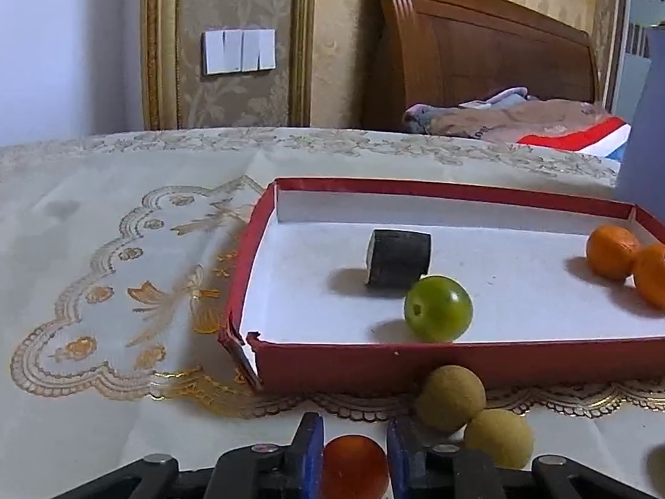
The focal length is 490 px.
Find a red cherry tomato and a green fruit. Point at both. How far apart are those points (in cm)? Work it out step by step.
Red cherry tomato: at (354, 482), depth ≈ 14.3 cm
Green fruit: at (437, 307), depth ≈ 23.4 cm
Difference in the image plane ≈ 6.7 cm
Depth difference = 23.4 − 14.3 = 9.1 cm
Straight-line distance = √(difference in the image plane² + depth difference²) = √(6.7² + 9.1²) = 11.3 cm
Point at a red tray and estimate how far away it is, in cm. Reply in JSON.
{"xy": [303, 325], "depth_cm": 25.5}
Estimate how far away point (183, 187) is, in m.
0.43
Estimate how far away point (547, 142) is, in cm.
114.1
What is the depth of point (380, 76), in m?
1.19
